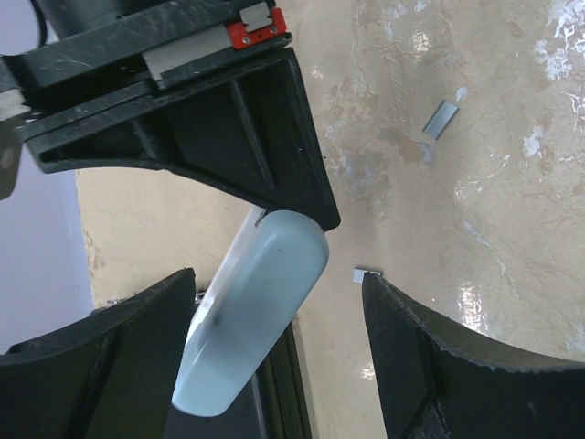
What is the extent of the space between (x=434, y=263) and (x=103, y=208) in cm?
49.0

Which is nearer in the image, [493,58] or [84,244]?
[493,58]

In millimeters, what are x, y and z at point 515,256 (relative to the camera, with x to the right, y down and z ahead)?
(149, 23, 243)

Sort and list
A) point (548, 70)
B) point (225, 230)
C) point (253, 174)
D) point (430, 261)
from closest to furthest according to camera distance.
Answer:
point (253, 174) → point (548, 70) → point (430, 261) → point (225, 230)

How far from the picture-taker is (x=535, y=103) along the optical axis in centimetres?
23.2

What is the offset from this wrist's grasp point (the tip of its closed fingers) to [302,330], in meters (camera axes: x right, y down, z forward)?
(0.012, 0.081, 0.199)

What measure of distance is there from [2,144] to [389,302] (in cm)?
16.9

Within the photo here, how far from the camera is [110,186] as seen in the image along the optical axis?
1.736ft

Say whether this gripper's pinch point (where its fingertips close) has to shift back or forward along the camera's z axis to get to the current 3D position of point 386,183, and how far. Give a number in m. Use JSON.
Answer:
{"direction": "forward", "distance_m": 0.144}

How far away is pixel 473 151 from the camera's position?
25.4cm

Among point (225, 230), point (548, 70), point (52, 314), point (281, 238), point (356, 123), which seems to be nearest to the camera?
point (281, 238)

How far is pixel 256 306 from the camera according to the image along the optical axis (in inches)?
5.45

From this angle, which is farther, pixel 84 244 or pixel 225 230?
pixel 84 244

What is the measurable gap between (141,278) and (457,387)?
502mm

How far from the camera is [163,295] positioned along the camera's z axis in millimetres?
112

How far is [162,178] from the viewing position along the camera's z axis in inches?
17.98

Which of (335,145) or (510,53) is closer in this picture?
(510,53)

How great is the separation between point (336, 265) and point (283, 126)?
19.6 centimetres

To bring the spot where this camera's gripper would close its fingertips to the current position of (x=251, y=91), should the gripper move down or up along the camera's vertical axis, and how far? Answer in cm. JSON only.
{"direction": "up", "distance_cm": 7.5}

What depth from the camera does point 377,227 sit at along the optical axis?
298 mm

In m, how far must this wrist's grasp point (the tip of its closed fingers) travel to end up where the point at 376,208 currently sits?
0.170

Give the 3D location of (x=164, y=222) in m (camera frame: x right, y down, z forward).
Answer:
(-0.174, 0.000, 0.460)

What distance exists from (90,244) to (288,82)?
0.558 m

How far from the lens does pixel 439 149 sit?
26.7 centimetres

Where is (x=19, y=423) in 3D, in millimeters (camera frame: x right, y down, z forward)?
(-44, 32, 56)

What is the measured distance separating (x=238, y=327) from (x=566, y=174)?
225mm

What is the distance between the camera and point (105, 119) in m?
0.121
